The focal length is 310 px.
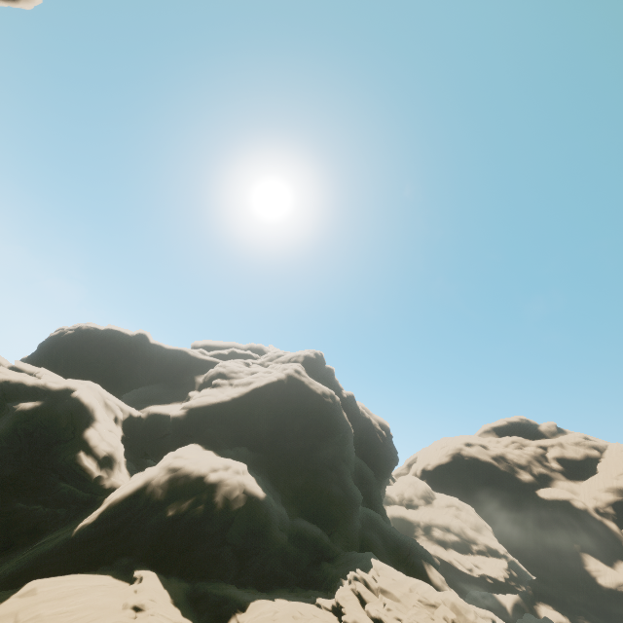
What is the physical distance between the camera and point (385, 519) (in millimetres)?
52188

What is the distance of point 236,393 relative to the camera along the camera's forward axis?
3791 cm

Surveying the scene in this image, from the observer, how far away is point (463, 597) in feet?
214

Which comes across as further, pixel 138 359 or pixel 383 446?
pixel 383 446

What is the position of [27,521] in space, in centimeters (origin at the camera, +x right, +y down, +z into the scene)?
(-2118, 1566, 2325)

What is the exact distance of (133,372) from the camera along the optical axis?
4741 cm

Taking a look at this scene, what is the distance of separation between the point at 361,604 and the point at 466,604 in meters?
5.95

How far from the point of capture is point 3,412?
25000 mm

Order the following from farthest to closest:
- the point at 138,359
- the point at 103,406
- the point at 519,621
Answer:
the point at 519,621 > the point at 138,359 > the point at 103,406

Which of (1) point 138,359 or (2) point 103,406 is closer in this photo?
(2) point 103,406

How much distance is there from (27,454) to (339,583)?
906 inches

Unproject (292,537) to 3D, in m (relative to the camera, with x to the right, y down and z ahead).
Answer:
(-1.62, 19.29, 26.55)

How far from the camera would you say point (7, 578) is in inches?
653

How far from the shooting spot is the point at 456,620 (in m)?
16.7

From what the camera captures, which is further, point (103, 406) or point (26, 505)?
point (103, 406)

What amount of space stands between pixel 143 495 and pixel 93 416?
738 cm

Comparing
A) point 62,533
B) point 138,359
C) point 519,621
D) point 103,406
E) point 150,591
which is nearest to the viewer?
point 150,591

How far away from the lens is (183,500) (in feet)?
71.1

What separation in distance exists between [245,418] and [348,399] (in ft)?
96.9

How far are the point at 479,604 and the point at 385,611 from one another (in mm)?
90472

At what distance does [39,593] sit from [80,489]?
324 inches

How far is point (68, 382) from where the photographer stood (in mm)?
24953

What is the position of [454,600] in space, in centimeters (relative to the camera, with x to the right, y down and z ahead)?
(815, 1650, 1781)
